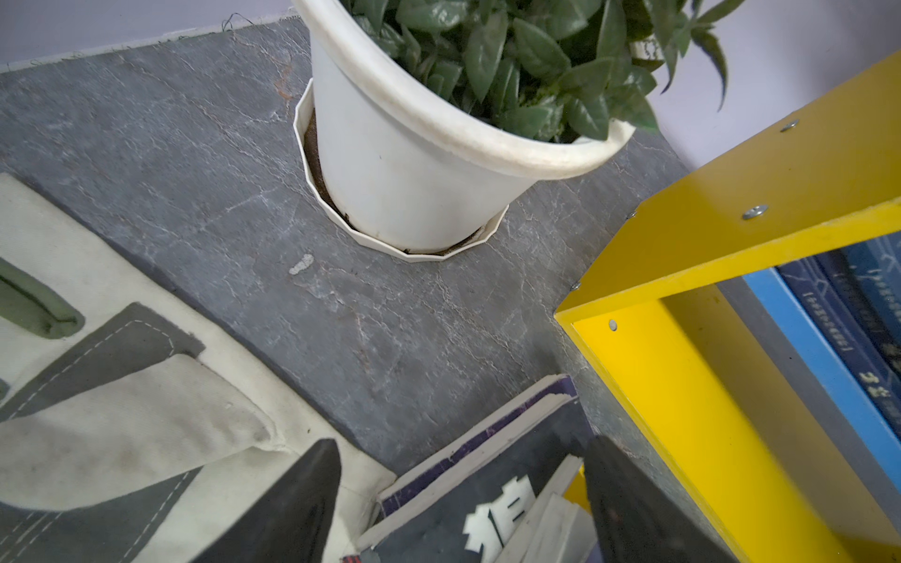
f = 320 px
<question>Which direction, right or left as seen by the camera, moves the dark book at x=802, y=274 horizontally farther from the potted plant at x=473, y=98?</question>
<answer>right</answer>
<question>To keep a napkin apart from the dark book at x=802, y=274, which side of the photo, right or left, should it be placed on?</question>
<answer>left</answer>
